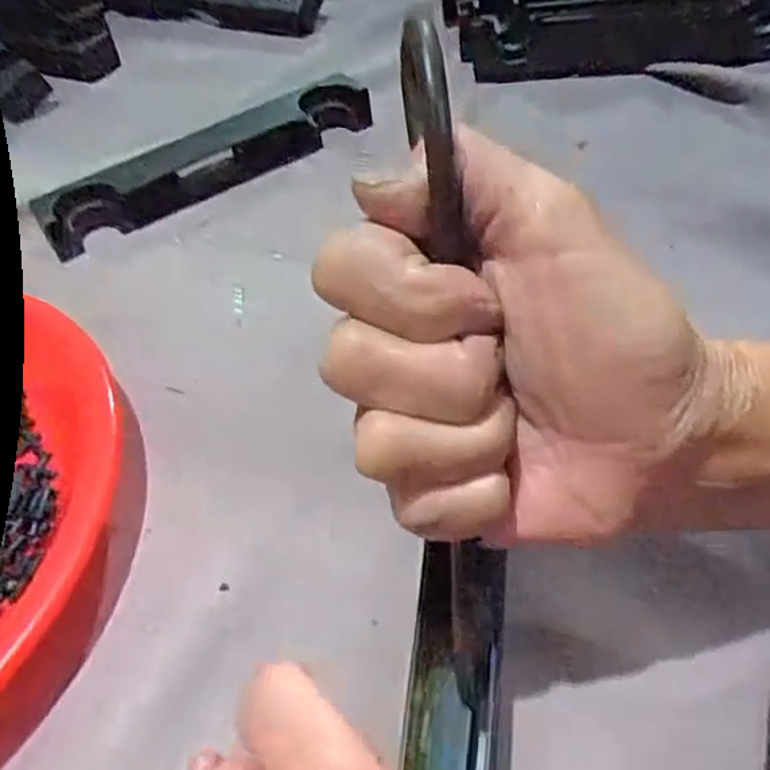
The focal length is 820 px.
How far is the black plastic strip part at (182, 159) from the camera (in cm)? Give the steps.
Edge pixels: (42, 232), (369, 92)
Physical size ≈ 19.4 cm
Apparent size = sqrt((369 - 42)^2 + (232 - 92)^2) = 356 px
Depth = focal length * physical size / apparent size = 820 * 19.4 / 356 = 44.7 cm
